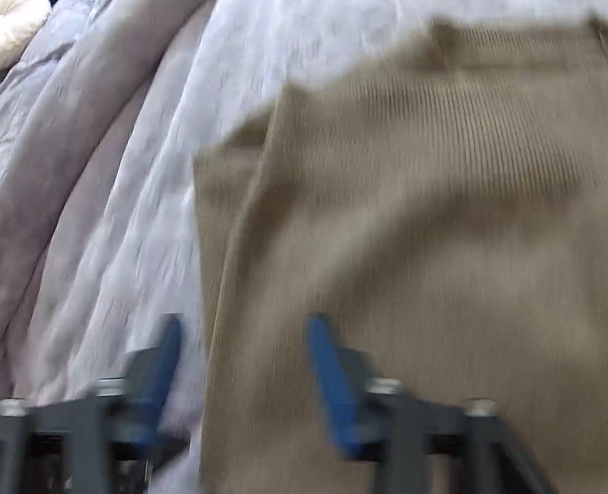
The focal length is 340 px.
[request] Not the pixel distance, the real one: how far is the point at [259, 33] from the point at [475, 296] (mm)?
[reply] 280 millimetres
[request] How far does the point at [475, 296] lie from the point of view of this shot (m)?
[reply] 0.148 metres
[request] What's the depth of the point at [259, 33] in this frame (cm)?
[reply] 26.9 centimetres
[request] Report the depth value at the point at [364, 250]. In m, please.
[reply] 0.174 metres
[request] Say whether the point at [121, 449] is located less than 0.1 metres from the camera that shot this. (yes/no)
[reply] Yes
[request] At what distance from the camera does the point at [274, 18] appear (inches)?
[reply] 10.5 inches
